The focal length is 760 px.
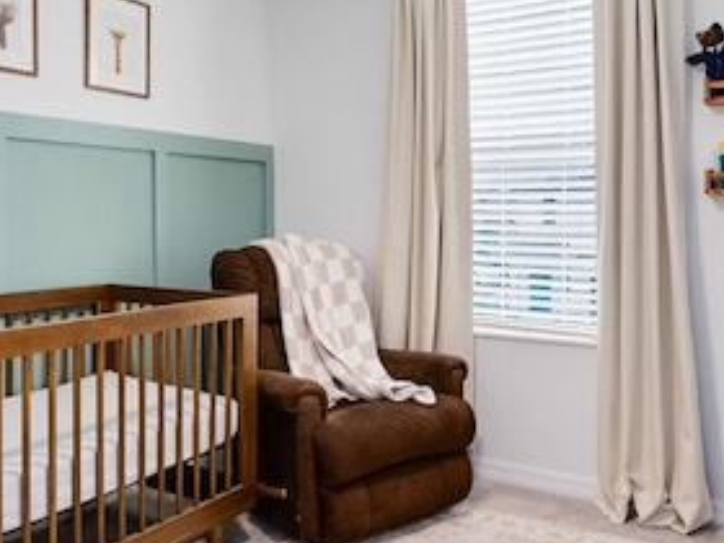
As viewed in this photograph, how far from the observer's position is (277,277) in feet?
10.1

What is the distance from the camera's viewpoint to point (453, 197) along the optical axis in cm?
328

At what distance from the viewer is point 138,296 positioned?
9.61 feet

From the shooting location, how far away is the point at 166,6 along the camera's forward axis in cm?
327

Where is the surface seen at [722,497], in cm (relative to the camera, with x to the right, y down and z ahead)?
(136, 84, 290)

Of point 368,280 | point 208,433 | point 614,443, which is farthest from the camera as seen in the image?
point 368,280

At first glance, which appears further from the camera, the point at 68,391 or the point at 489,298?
the point at 489,298

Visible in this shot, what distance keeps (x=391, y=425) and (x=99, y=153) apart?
1.56m

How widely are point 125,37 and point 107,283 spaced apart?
1014 mm

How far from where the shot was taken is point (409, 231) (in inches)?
134

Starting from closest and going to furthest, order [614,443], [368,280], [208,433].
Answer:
[208,433], [614,443], [368,280]

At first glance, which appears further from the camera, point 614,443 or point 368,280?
point 368,280

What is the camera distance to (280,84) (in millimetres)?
3868

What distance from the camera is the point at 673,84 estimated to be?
279 cm

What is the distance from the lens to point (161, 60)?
10.7ft

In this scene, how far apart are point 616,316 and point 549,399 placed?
516mm

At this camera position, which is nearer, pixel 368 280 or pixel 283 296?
pixel 283 296

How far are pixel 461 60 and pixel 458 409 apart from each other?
1474 millimetres

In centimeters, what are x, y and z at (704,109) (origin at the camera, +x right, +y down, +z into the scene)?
(129, -62, 280)

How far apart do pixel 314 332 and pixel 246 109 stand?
131cm

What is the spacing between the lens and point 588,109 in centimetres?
309

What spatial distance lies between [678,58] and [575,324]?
3.77ft

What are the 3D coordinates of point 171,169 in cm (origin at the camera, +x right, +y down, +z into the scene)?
(-84, -46, 335)
